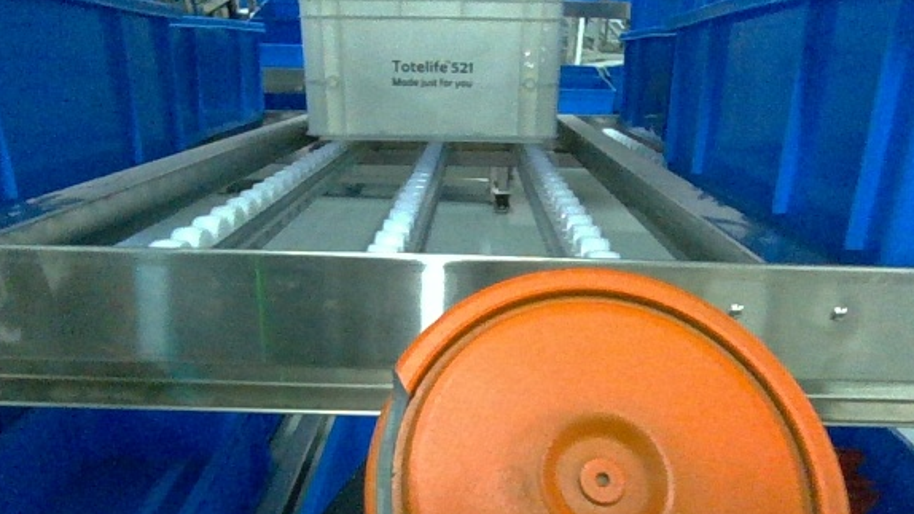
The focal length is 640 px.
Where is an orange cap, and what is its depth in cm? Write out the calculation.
Location: (607, 497)
Endpoints: (367, 476), (839, 476)
Apparent span = 839 - 367 = 472 px
Actual span ~ 4.8 cm
Depth = focal length * actual span / apparent span = 640 * 4.8 / 472 = 6.5 cm
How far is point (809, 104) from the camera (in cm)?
42.8
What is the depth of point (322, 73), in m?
0.943
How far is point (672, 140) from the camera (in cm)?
72.7
